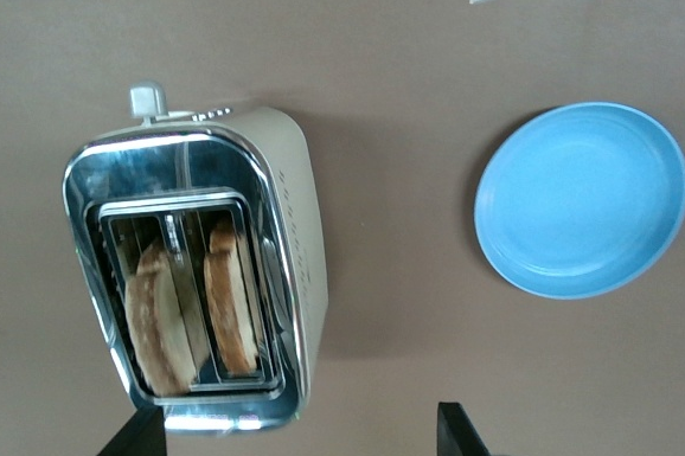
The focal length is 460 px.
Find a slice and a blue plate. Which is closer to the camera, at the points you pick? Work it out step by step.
Slice: pixel (225, 287), depth ~ 30.6 cm
Blue plate: pixel (581, 205), depth ~ 45.9 cm
Compare the depths: 30.6 < 45.9
Closer: slice
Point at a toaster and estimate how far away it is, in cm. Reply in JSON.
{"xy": [193, 207], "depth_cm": 30.5}
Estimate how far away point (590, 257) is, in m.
0.476
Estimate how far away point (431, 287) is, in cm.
51.1
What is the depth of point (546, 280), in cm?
48.4
